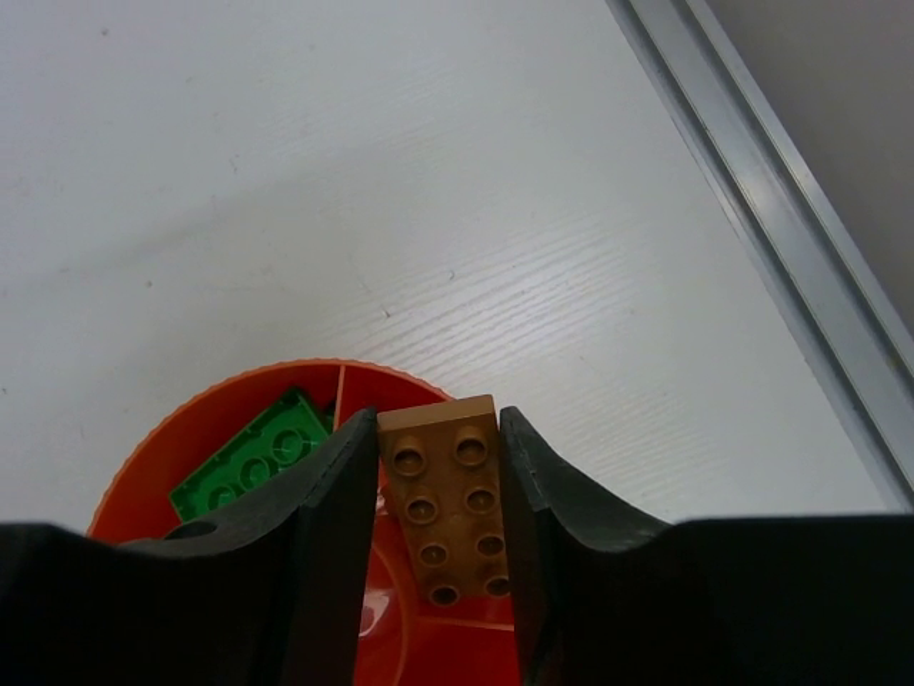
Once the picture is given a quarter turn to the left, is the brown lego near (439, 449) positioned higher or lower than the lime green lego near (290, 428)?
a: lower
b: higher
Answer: b: higher
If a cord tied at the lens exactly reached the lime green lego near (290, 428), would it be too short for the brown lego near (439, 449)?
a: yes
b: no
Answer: b: no
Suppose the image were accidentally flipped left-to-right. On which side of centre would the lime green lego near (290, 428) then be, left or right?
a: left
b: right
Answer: b: right
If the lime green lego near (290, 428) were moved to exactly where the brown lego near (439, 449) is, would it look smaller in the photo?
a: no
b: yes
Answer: a: no
